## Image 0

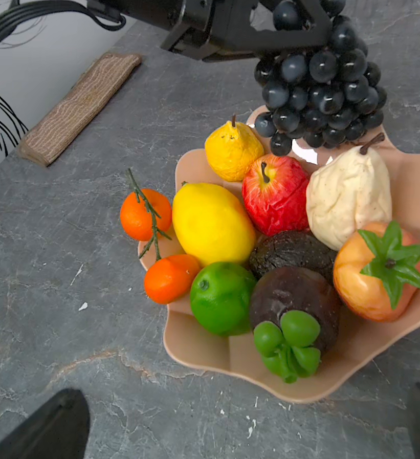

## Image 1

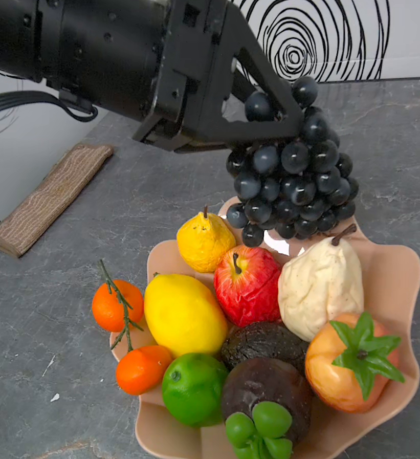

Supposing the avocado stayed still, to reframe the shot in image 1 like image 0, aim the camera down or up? Down
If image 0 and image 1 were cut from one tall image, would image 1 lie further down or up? Up
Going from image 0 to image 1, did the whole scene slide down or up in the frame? Down
